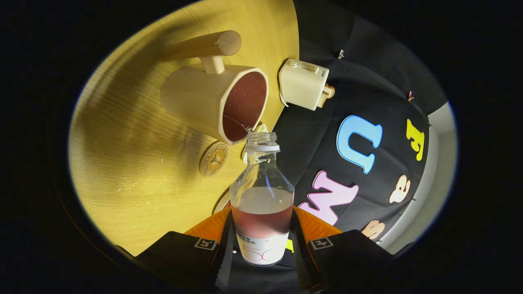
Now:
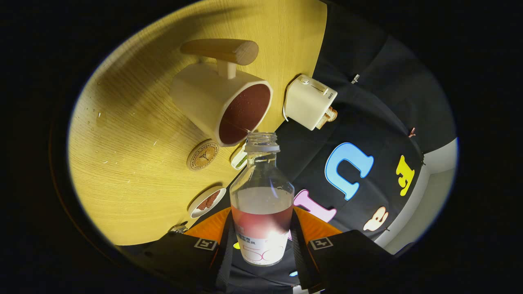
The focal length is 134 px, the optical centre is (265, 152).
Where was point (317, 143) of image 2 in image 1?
[322, 122]
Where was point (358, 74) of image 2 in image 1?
[342, 49]
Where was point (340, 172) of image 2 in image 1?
[353, 146]
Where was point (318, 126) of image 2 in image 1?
[320, 105]
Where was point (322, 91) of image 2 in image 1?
[314, 70]
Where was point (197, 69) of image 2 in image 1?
[182, 73]
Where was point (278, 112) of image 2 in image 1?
[277, 100]
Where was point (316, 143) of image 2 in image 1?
[322, 122]
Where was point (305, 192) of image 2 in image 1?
[323, 173]
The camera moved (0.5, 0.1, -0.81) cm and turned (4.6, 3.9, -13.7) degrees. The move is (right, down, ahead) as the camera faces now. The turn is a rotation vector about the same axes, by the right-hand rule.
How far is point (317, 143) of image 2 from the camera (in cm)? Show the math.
Same point in image 1: (322, 122)
Lens distortion: too large to triangulate
Depth by eye ≈ 69.8 cm
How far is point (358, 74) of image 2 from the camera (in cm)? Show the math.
Same point in image 1: (342, 49)
Lens distortion: too large to triangulate
Depth by eye ≈ 64.7 cm
